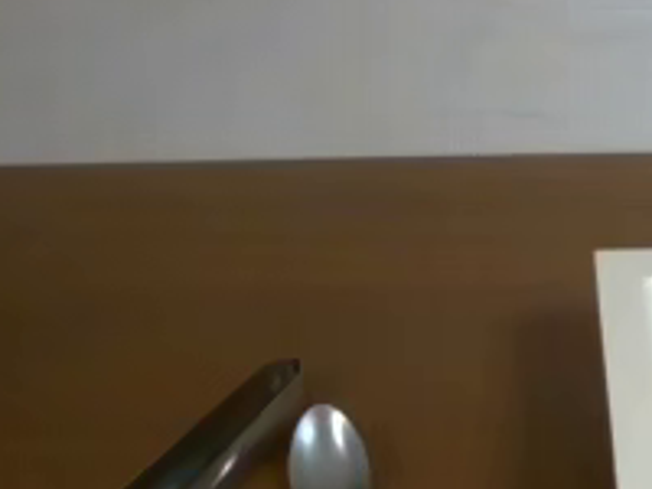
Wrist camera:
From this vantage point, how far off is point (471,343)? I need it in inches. 17.8 in, roughly.
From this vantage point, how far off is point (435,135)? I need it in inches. 24.7 in, roughly.
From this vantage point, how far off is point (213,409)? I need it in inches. 17.2 in, roughly.
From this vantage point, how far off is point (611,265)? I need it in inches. 15.7 in, roughly.
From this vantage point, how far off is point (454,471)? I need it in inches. 14.9 in, roughly.
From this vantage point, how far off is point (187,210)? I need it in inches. 24.2 in, roughly.
